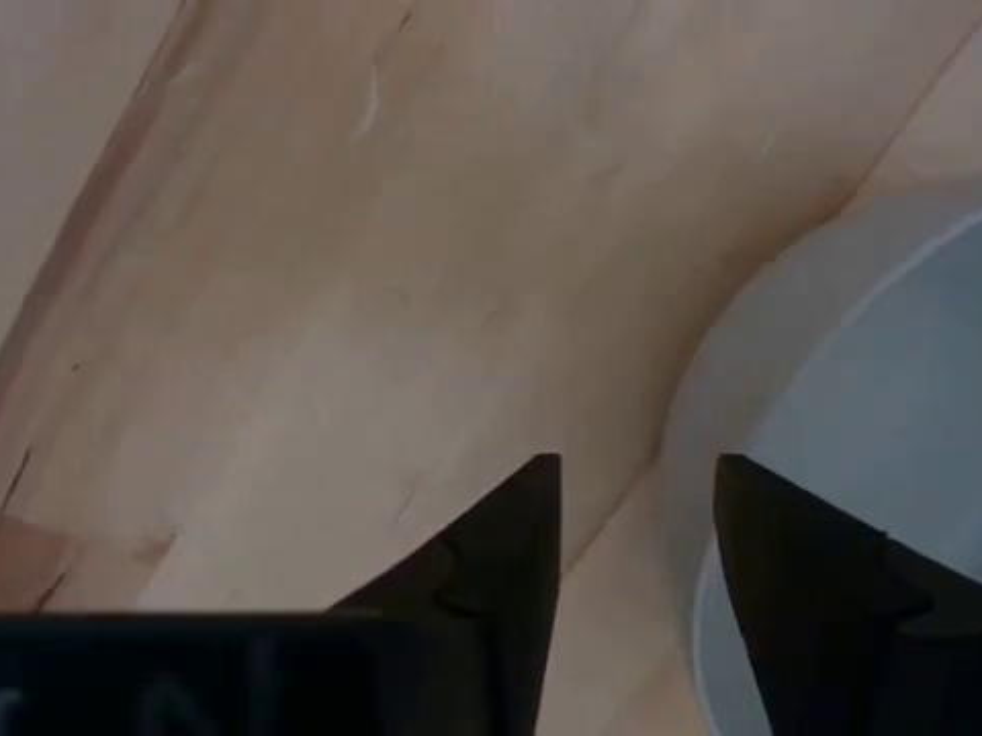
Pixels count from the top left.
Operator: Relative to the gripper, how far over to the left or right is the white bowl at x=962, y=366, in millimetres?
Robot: right: 84
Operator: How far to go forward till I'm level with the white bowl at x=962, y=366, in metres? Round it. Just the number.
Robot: 0.06
